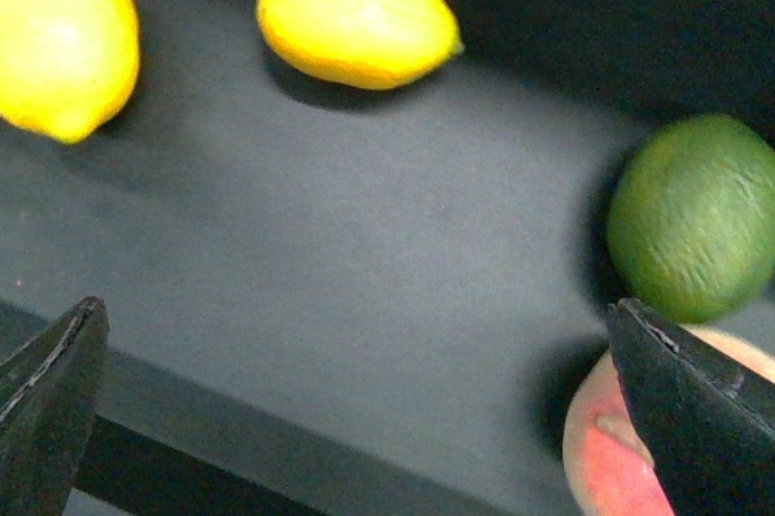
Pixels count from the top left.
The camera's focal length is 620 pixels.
**Question:** Which way should you move, and how far in each direction, so you point directly at the red fruit at [609, 507]?
**Answer:** 9.3 centimetres right and 12.4 centimetres down, then it's aligned.

**Question:** Is the lemon at [51, 20] right of the gripper or left of it?
**Answer:** Left, as far as I can tell.

**Question:** Is the lemon at [51, 20] higher or lower than the gripper's aim point in the wrist camera, and by what distance?
**Answer:** The lemon at [51, 20] is 0.4 centimetres up.

**Question:** how far in front of the tool tip is the lemon at [51, 20], along the approach
**Answer:** Still 16.3 centimetres.

